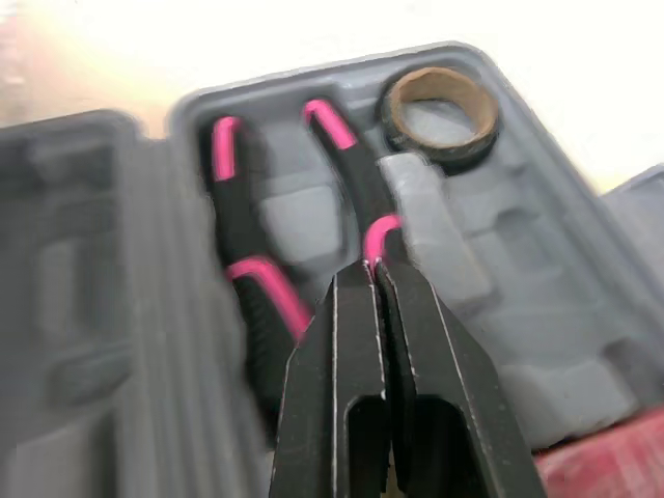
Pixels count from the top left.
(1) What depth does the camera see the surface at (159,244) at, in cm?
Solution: 11.3
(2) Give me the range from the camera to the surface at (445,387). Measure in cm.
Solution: 5.7
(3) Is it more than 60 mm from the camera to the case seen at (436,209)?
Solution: Yes
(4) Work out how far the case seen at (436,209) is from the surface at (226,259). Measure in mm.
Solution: 61
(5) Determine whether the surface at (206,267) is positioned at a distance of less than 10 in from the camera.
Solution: Yes
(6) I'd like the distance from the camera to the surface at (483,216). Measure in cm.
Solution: 12.4
